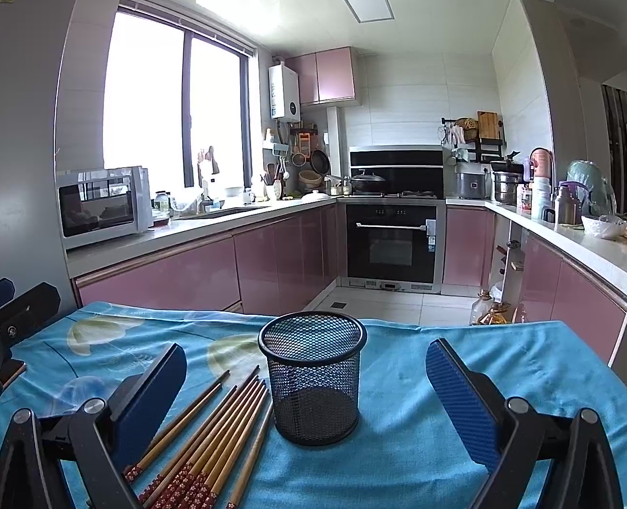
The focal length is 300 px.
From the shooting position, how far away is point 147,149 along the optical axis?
148.7cm

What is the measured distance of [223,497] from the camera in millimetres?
163

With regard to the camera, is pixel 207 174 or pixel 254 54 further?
pixel 254 54

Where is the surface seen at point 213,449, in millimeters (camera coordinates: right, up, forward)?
(-88, -173, 210)

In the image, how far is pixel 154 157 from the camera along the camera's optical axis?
1554 mm

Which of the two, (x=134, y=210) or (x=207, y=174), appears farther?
(x=207, y=174)

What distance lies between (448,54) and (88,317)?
10.926 ft

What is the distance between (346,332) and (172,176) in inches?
72.36

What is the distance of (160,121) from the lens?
61.22 inches

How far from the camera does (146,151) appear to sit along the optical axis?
4.879ft

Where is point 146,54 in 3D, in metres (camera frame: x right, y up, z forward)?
(-1.030, 1.274, 1.315)

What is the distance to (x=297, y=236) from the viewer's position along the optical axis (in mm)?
1874

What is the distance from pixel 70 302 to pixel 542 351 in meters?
0.91

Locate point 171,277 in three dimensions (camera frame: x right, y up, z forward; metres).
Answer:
(-0.487, -0.077, 0.932)

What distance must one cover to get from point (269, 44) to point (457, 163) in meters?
2.10

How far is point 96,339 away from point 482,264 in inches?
97.65

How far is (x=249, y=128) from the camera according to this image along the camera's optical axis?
2431 millimetres

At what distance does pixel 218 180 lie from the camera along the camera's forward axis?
1.87m

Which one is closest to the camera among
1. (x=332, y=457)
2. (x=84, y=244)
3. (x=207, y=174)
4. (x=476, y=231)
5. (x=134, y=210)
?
(x=332, y=457)

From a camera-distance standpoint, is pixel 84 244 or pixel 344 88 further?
pixel 344 88

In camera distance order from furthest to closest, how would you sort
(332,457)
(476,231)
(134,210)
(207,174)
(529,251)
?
1. (476,231)
2. (207,174)
3. (529,251)
4. (134,210)
5. (332,457)

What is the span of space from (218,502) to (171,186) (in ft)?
6.20

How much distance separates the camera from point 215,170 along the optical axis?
5.049ft
